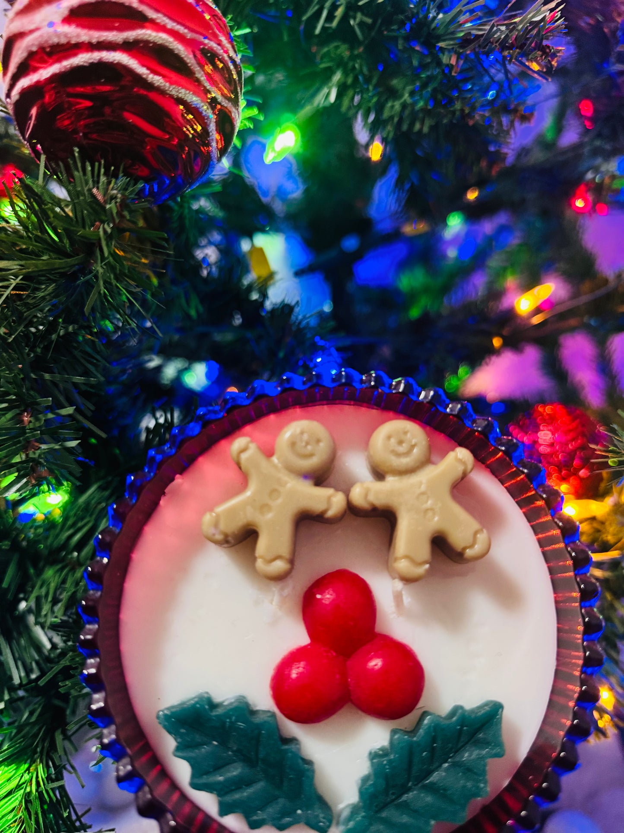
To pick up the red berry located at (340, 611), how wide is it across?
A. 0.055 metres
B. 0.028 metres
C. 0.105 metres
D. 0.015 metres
D.
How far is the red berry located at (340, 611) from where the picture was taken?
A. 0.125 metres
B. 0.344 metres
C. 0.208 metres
A.
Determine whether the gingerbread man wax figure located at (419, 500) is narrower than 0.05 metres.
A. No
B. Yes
B.
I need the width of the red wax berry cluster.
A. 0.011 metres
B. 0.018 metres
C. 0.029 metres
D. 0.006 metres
C.
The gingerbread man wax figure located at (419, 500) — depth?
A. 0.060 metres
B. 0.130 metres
B.
